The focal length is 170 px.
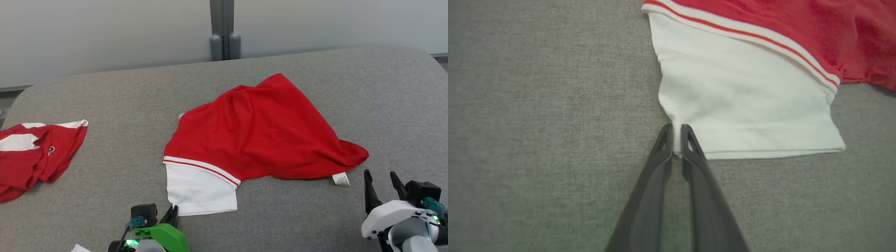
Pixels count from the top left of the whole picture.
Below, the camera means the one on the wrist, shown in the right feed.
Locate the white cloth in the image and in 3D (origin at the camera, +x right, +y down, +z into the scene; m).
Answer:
(746, 87), at (0.050, -0.021, 0.112)

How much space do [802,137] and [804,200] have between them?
4.1 centimetres

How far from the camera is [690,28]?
0.129 metres

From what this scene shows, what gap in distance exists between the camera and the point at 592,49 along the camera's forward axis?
0.111m

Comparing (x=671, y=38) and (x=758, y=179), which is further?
(x=671, y=38)

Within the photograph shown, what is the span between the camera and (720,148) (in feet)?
0.337

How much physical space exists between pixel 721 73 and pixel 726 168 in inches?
2.36

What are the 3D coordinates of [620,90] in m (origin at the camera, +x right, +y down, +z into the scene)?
(-0.031, -0.019, 0.104)

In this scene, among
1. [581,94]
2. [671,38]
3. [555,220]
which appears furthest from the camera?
[671,38]

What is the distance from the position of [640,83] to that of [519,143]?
71 millimetres

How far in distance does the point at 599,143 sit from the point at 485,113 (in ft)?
0.204

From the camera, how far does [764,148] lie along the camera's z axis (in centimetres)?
10.7

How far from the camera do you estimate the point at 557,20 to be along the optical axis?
116 millimetres

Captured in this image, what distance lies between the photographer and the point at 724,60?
0.120m

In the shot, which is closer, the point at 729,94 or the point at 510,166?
the point at 510,166

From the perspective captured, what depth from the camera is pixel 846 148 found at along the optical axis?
0.123 m

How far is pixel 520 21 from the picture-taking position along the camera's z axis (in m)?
0.110

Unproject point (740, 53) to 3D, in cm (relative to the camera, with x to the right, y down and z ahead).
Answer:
(5.1, -4.9, 12.4)
